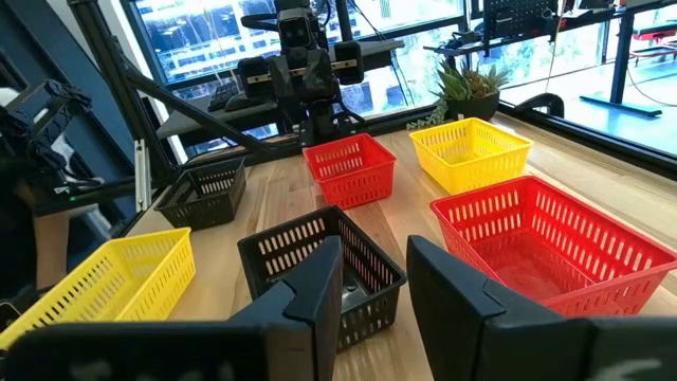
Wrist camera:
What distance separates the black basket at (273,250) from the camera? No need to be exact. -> 35 centimetres
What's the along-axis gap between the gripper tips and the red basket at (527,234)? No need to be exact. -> 22 centimetres
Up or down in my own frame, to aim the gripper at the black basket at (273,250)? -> down
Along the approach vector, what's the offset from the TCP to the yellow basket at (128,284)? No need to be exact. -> 24 centimetres
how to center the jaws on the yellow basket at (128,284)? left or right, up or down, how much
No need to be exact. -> 26 centimetres left, 18 centimetres down
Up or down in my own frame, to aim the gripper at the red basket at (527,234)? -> down
